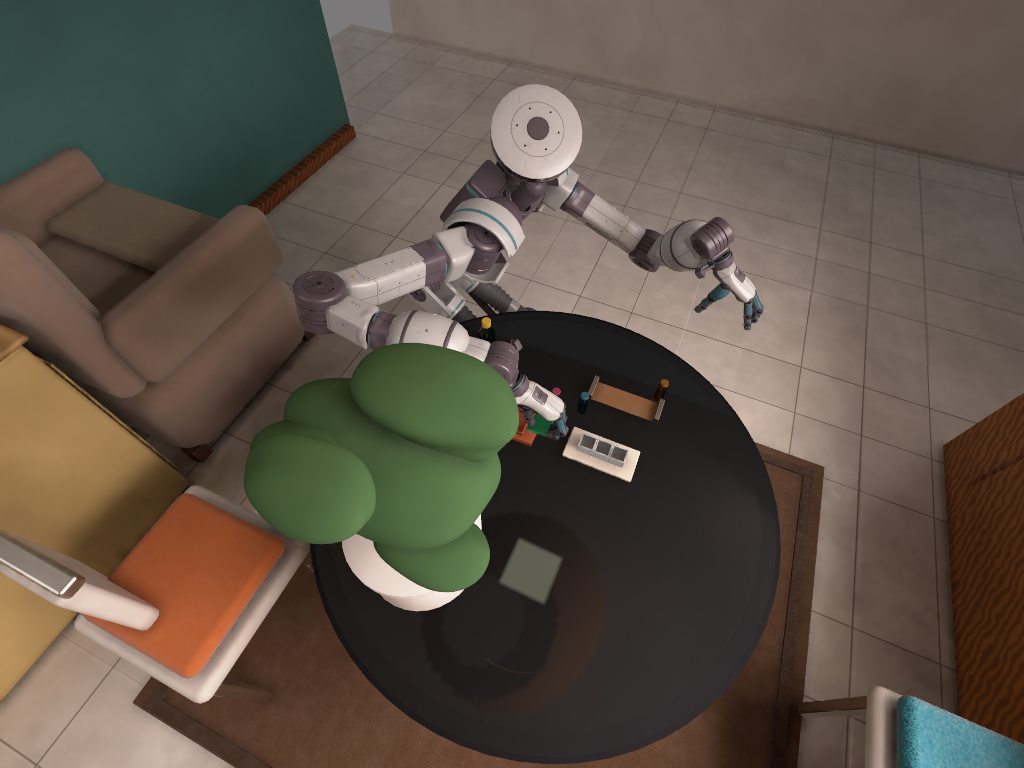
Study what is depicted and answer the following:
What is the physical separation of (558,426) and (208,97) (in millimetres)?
2748

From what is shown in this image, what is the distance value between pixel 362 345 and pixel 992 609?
227.8cm

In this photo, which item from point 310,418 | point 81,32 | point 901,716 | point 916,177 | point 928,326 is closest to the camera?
point 310,418

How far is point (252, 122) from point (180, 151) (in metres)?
0.51

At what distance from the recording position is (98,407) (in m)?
1.68

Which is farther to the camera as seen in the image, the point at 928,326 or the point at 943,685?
the point at 928,326

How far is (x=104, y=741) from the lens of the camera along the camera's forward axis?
5.445 feet

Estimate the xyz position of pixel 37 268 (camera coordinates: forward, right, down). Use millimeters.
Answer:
(1381, -1295, -315)

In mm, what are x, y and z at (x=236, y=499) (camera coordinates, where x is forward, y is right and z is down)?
(2137, -1164, 488)

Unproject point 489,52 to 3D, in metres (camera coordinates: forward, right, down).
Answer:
(4.478, -0.199, -2.934)

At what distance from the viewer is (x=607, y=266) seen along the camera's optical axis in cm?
299.5

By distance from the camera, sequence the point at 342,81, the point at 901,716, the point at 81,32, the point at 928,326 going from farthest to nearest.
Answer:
the point at 342,81
the point at 928,326
the point at 81,32
the point at 901,716

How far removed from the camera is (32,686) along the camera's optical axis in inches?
68.62

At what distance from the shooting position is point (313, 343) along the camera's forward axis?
2.62 m

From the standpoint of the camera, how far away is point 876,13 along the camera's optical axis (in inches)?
129.15

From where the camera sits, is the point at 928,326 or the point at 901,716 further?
the point at 928,326

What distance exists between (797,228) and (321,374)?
301.1 centimetres

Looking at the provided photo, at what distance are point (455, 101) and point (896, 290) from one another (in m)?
3.38

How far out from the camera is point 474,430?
0.66m

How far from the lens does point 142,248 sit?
2044 mm

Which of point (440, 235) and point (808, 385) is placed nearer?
point (440, 235)

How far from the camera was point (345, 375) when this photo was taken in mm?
2512

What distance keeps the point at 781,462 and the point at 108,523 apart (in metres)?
2.71
